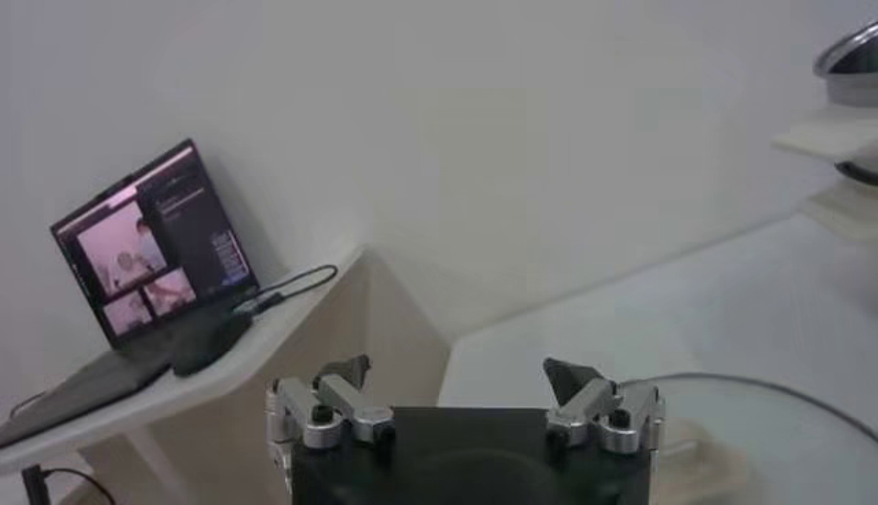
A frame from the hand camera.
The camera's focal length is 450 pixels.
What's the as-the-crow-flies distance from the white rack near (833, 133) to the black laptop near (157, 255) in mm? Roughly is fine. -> 868
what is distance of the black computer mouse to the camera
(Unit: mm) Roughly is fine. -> 439
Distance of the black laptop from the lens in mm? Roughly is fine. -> 754
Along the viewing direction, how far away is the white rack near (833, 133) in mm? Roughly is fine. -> 274
